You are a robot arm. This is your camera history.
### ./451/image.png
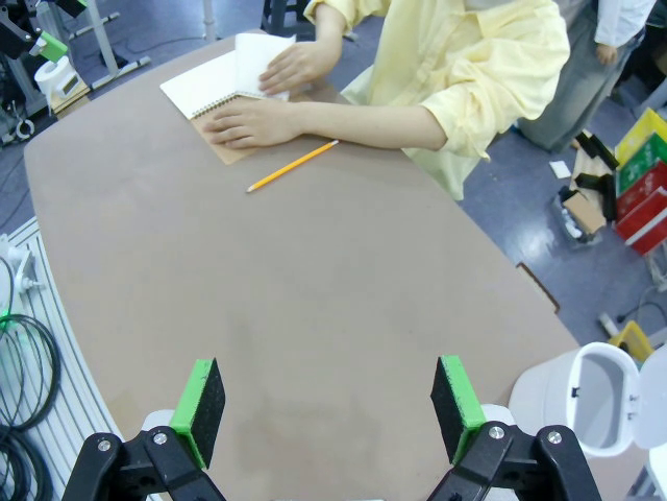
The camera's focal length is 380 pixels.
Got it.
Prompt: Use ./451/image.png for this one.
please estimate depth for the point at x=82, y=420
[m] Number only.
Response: 0.506

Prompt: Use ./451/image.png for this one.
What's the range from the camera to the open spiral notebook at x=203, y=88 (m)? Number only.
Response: 0.651

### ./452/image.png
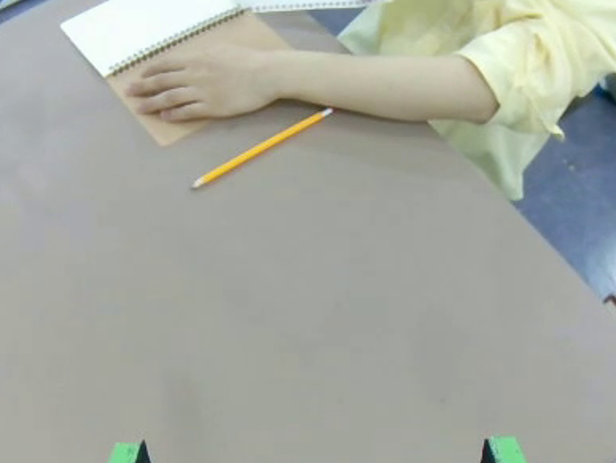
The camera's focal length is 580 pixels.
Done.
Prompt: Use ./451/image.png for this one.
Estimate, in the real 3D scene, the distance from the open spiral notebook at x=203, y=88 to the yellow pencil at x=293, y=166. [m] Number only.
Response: 0.272

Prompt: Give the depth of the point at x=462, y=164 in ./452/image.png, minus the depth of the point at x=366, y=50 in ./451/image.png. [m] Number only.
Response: -1.556

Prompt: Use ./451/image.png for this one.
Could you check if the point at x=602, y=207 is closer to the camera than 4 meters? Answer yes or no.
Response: yes

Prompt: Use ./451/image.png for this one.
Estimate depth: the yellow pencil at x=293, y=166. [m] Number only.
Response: 0.582

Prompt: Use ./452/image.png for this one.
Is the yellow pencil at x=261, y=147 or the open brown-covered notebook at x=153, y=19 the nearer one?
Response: yellow pencil

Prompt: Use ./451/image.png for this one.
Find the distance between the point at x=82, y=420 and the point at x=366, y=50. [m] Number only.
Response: 2.403

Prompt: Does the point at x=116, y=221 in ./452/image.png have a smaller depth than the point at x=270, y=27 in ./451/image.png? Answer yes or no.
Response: yes

